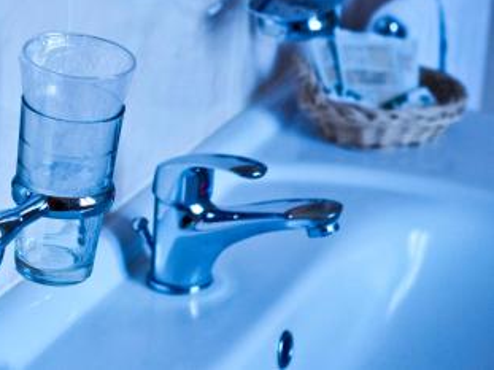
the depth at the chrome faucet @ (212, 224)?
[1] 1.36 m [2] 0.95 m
1
